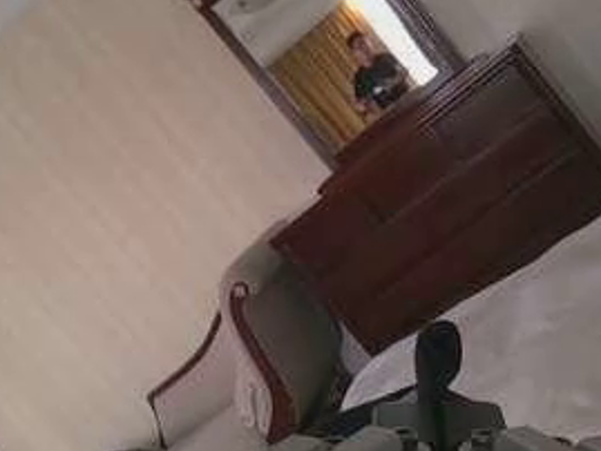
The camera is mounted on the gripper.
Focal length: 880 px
What's the z-distance of the surface at (157, 41) from the camera? Reply in plain English.
It's about 12 feet away.
What's the z-distance of the surface at (3, 59) from the camera? Reply in plain English.
It's about 13 feet away.
What's the z-distance of the surface at (304, 240) from the camera? Reply in plain English.
It's about 11 feet away.
What's the z-distance of the surface at (126, 164) from the camera? Reply in plain English.
It's about 13 feet away.
What's the z-distance of the surface at (5, 119) from the camera? Reply in plain English.
It's about 13 feet away.
What's the z-distance of the surface at (30, 217) from the camera? Reply in plain English.
It's about 13 feet away.
